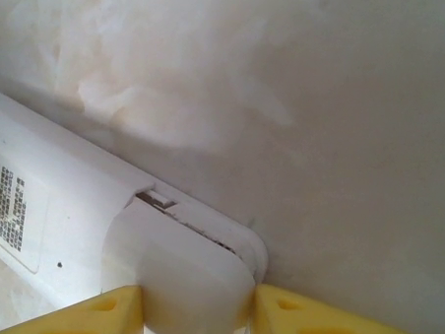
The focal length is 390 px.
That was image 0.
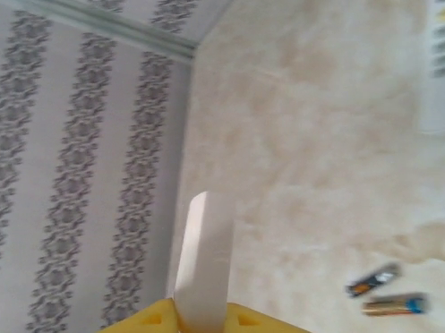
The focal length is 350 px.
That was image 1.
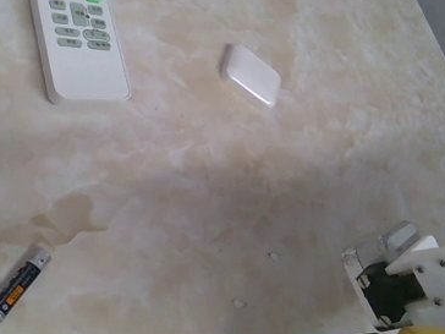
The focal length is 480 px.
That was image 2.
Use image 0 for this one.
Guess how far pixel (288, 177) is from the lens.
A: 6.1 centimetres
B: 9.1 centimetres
B: 9.1 centimetres
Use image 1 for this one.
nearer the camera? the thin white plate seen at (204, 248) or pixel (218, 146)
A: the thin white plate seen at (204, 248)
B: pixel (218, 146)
A: the thin white plate seen at (204, 248)
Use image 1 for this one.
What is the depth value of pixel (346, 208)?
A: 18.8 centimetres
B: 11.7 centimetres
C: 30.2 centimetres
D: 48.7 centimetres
C: 30.2 centimetres
